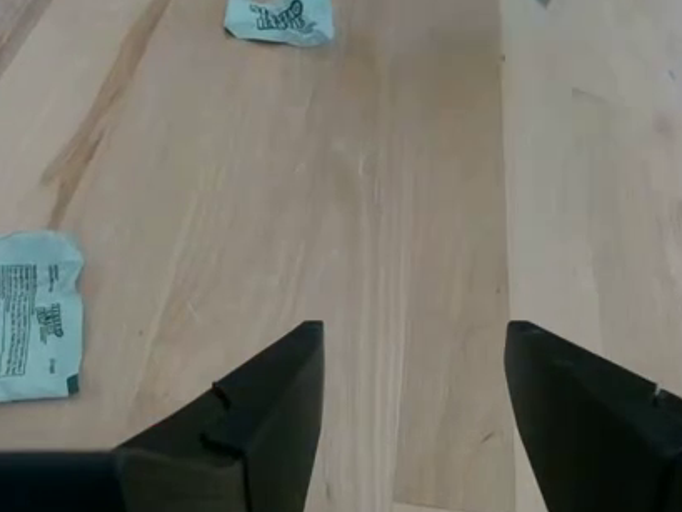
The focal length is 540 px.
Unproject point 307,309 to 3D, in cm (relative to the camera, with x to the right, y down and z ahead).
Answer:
(-1.3, 2.1, 21.3)

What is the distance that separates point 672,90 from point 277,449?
1.278ft

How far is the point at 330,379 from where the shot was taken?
20.2 cm

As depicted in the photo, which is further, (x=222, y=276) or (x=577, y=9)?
(x=577, y=9)

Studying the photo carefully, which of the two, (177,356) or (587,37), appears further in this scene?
(587,37)

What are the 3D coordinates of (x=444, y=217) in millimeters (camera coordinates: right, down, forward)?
(49, -18, 251)

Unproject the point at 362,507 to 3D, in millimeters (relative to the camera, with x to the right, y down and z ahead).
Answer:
(8, 85, 183)

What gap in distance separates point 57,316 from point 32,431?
3.8cm

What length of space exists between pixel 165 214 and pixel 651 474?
194 mm

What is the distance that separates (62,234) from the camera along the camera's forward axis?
20.3 cm

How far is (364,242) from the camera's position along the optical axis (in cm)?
23.4

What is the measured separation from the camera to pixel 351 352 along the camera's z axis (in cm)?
20.9

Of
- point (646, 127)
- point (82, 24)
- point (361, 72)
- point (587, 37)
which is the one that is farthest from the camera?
point (587, 37)

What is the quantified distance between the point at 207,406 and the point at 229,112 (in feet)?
0.662

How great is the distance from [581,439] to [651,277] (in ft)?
0.747

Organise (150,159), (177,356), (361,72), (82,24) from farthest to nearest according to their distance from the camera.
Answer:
1. (361,72)
2. (82,24)
3. (150,159)
4. (177,356)

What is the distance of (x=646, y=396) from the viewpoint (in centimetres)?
7.1

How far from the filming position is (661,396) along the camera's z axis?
71 mm

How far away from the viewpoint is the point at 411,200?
0.251 metres

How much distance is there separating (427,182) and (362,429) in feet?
0.399

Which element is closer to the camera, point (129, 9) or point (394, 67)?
point (129, 9)

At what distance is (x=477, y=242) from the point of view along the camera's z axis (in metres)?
0.249

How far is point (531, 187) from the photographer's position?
0.275 m
